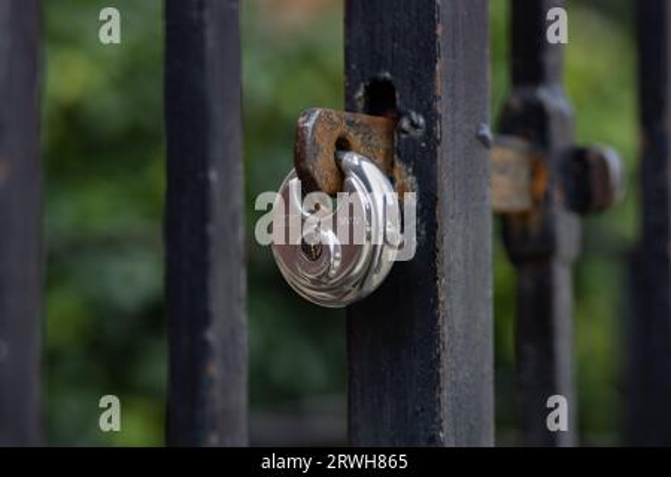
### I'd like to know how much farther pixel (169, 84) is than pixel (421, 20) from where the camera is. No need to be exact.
Around 15cm

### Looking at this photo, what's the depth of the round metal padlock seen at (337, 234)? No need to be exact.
Around 75cm

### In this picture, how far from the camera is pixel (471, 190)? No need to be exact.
Around 81cm

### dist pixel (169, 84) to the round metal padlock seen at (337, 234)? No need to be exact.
Around 23cm

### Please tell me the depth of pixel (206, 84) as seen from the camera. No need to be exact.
Around 93cm

